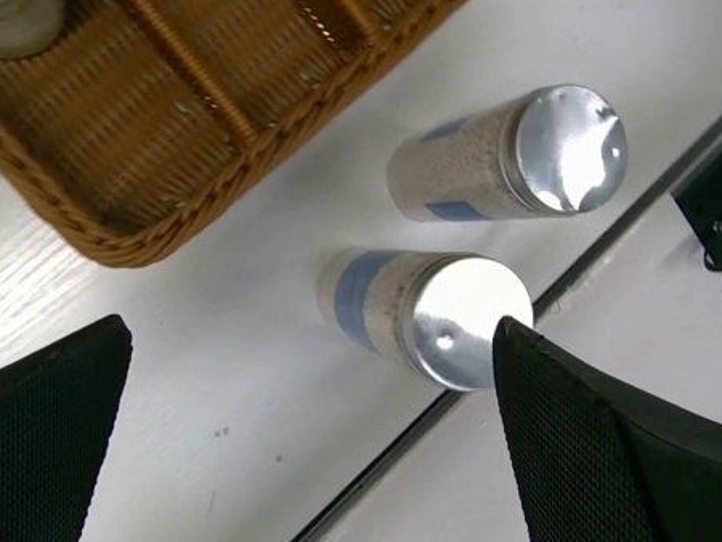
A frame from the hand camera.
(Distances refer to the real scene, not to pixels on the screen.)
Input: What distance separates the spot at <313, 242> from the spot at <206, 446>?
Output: 0.140 m
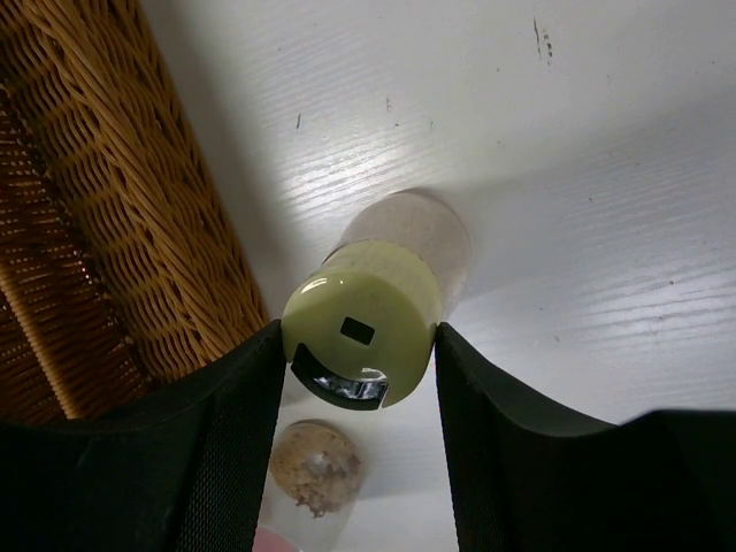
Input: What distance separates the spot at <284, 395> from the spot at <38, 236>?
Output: 0.163 m
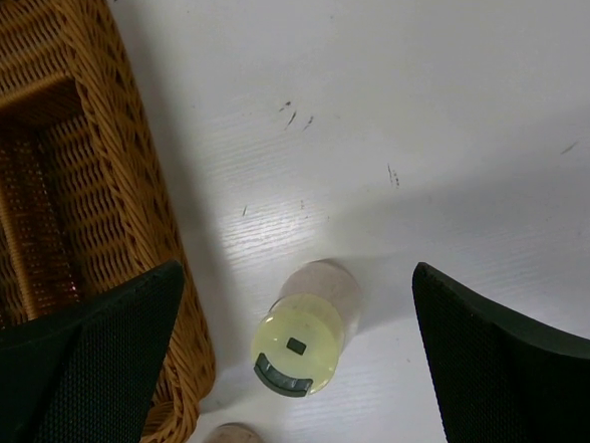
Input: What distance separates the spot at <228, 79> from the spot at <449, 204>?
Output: 0.193 m
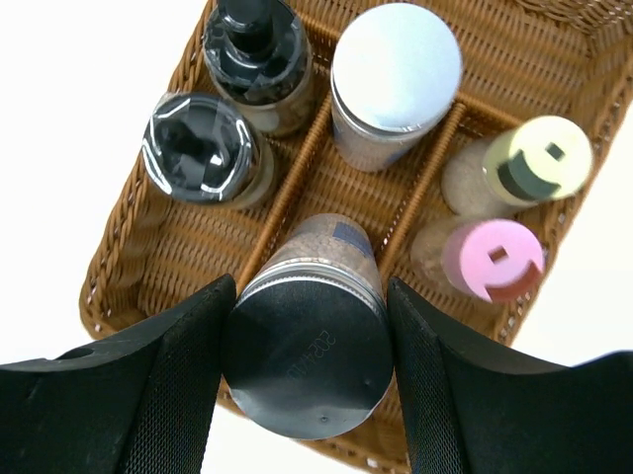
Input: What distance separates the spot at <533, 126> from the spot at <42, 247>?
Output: 0.388 m
